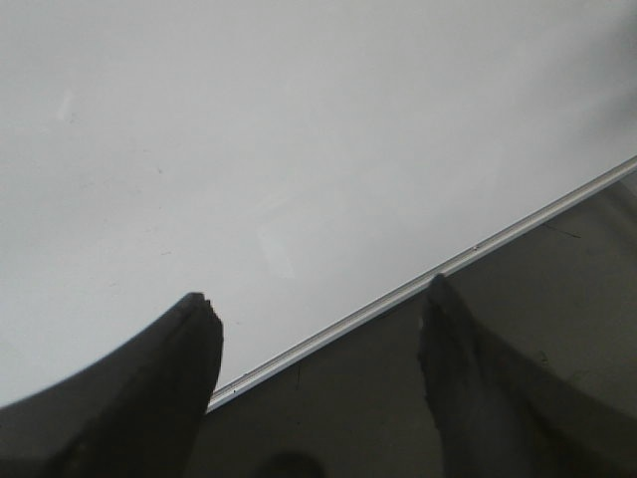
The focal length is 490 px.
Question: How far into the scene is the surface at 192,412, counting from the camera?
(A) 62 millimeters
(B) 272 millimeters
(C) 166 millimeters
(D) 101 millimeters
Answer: D

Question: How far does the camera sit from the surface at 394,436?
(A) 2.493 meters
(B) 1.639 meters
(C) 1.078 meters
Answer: C

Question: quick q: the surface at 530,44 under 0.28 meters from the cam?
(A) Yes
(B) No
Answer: B

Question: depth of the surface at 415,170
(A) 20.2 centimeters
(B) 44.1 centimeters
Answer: B

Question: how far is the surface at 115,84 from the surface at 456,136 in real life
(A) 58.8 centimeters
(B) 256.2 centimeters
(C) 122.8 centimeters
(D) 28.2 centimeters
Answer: D

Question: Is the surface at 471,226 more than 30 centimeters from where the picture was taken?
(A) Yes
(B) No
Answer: A

